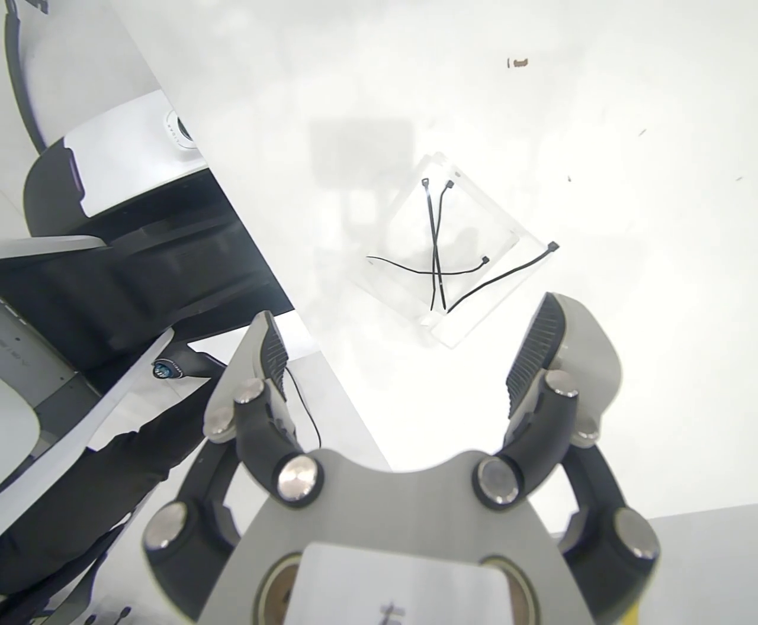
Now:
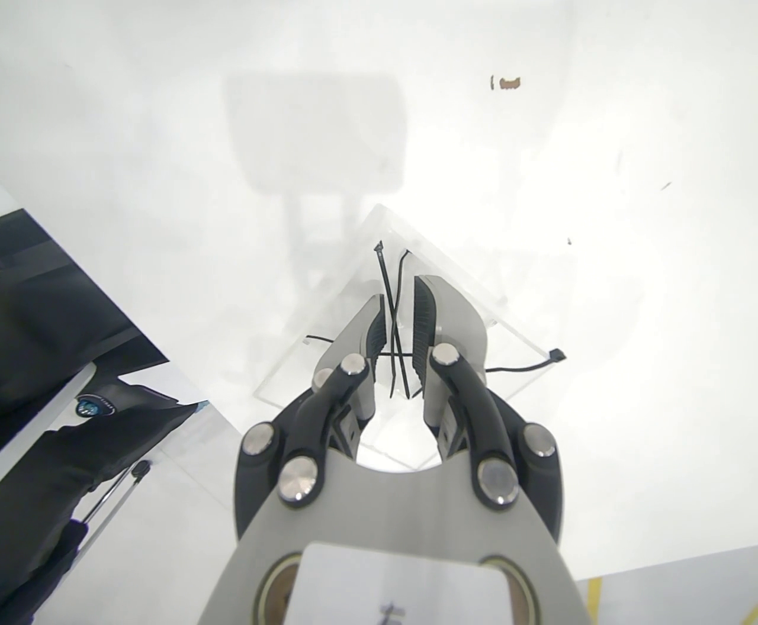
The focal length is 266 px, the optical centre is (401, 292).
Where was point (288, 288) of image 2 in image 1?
[361, 217]
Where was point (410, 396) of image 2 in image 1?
[446, 309]
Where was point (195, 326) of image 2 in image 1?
[295, 247]
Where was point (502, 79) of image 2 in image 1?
[515, 60]
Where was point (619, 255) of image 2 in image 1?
[608, 189]
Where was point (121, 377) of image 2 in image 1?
[190, 345]
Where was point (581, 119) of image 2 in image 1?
[571, 84]
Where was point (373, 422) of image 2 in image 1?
[415, 337]
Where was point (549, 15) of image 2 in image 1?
[545, 16]
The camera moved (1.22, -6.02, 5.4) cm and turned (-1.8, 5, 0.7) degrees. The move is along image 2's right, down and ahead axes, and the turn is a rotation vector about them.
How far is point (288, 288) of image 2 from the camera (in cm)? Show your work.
Match in image 1: (361, 217)
Lens distortion: small
Without the rotation = (361, 217) rotated by (1.8, -5, -0.7) degrees = (335, 207)
Parallax in y = 207 - 288 = -81 px
Pixels from centre = 207 - 292 = -85 px
Depth = (focal length * move down - pixels from centre * move ahead) / parallax = (266 * (-6.02) - (-85) * 5.4) / (-81) = (-1601.32 - (-459)) / (-81) = -1142.32 / (-81) = 14.1 cm
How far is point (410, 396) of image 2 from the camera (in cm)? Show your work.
Match in image 1: (446, 309)
Lens distortion: small
Without the rotation = (446, 309) rotated by (1.8, -5, -0.7) degrees = (423, 300)
Parallax in y = 300 - 396 = -96 px
Pixels from centre = 300 - 292 = 8 px
Depth = (focal length * move down - pixels from centre * move ahead) / parallax = (266 * (-6.02) - 8 * 5.4) / (-96) = (-1601.32 - 43.2) / (-96) = -1644.52 / (-96) = 17.1 cm
